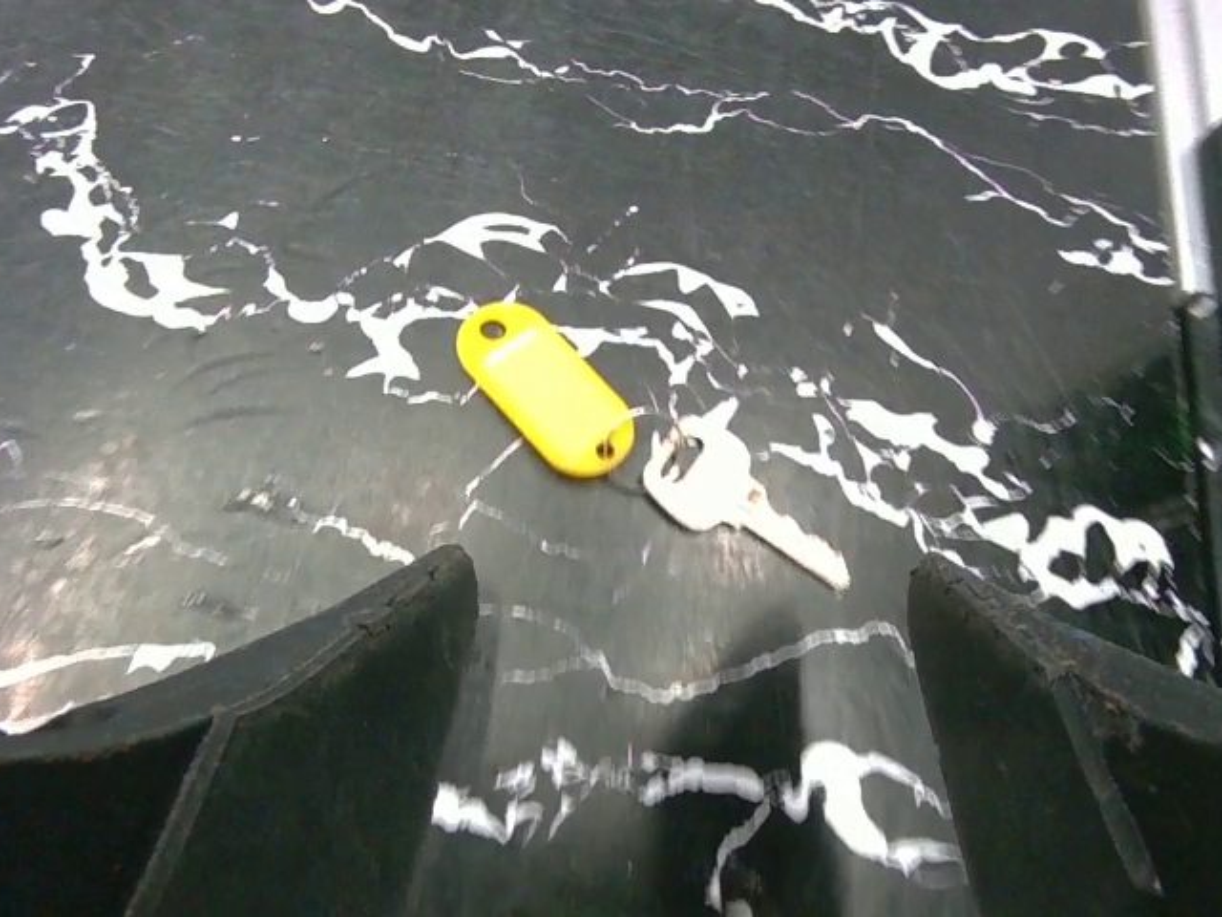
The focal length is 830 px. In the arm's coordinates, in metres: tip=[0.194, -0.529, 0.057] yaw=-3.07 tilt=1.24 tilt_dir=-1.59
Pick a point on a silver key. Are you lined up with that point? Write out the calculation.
Silver key: pixel (709, 497)
Where the gripper would land if it went straight down: (654, 601)
Error right in the picture: about 0.012 m
Error up in the picture: about 0.024 m
Picture right, in the arm's axes = (cos(yaw), sin(yaw)) = (cos(-3.07), sin(-3.07)) = (-0.997, -0.072)
Picture up, in the arm's axes = (-sin(yaw), cos(yaw)) = (0.072, -0.997)
Move = error right * picture right + error up * picture up = 0.012 * (-0.997, -0.072) + 0.024 * (0.072, -0.997) = (-0.010, -0.025) m
Target = tip + move = (0.194, -0.529) + (-0.010, -0.025) = (0.184, -0.554) m
Distance to move = sqrt((-0.010)^2 + (-0.025)^2) = 0.027 m
Lined up (within 0.02 m)? 0.027 >= 0.02, so no
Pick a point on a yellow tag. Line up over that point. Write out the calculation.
Yellow tag: pixel (524, 363)
Where the gripper would land if it went straight down: (654, 601)
Error right in the picture: about -0.032 m
Error up in the picture: about 0.051 m
Picture right, in the arm's axes = (cos(yaw), sin(yaw)) = (cos(-3.07), sin(-3.07)) = (-0.997, -0.072)
Picture up, in the arm's axes = (-sin(yaw), cos(yaw)) = (0.072, -0.997)
Move = error right * picture right + error up * picture up = -0.032 * (-0.997, -0.072) + 0.051 * (0.072, -0.997) = (0.036, -0.049) m
Target = tip + move = (0.194, -0.529) + (0.036, -0.049) = (0.230, -0.578) m
Distance to move = sqrt(0.036^2 + (-0.049)^2) = 0.061 m
Lined up to begin with (within 0.02 m)? 0.061 >= 0.02, so no
